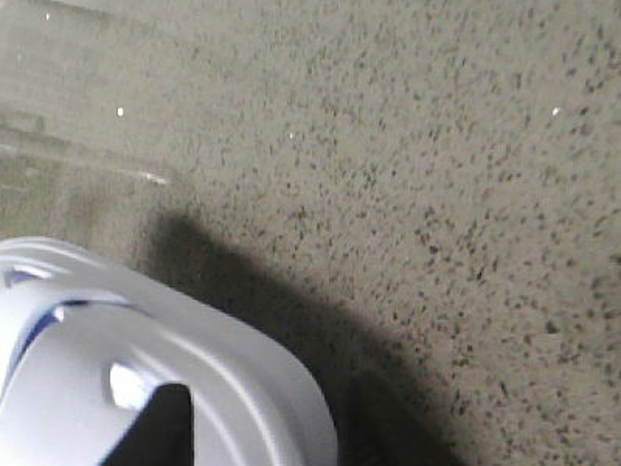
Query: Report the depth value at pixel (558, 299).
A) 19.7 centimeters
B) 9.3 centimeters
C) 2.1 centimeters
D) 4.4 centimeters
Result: A) 19.7 centimeters
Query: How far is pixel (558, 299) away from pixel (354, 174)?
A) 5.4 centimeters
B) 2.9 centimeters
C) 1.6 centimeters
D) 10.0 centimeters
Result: D) 10.0 centimeters
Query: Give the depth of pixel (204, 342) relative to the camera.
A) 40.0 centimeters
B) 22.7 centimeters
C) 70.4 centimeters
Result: B) 22.7 centimeters
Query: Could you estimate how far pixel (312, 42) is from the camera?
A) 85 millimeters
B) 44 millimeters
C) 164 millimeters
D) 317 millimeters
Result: D) 317 millimeters
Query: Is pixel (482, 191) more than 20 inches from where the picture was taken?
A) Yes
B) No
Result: B) No
